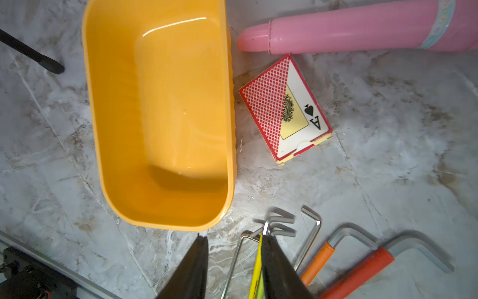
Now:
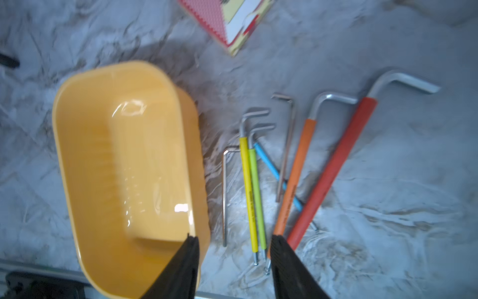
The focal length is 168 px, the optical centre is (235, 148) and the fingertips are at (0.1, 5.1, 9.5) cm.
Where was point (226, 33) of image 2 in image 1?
[278, 147]
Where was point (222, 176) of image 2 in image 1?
[234, 253]
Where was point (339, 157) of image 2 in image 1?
[348, 286]
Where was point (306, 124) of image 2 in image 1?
[325, 246]
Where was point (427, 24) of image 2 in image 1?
[460, 212]
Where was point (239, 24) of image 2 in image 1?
[293, 146]
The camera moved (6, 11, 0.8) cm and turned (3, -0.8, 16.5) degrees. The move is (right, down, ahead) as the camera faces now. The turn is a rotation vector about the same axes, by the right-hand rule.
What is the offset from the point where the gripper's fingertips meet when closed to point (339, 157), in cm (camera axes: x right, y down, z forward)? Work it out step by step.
In image 1: (348, 286)
Lens distortion: small, but non-square pixels can throw off triangulation
Estimated depth ≈ 17.7 cm
Right of the camera = (x − centre x) × depth ÷ focal length = (339 − 235) × 17.7 ÷ 168 = 11.0 cm
Down from the camera = (y − centre y) × depth ÷ focal length = (157 − 148) × 17.7 ÷ 168 = 0.9 cm
From the fingertips = (right, down, depth) − fingertips = (11.0, 0.9, 17.7) − (0.1, 5.1, 9.5) = (10.9, -4.2, 8.2) cm
Between the fingers? no
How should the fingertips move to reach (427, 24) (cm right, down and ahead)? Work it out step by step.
In image 1: (460, 212)
Lens distortion: small, but non-square pixels can throw off triangulation
Estimated depth ≈ 15.8 cm
Right of the camera ≈ 18.1 cm
Down from the camera ≈ -10.9 cm
From the fingertips = (right, down, depth) − fingertips = (18.1, -10.9, 15.8) − (0.1, 5.1, 9.5) = (18.0, -16.0, 6.3) cm
Between the fingers? no
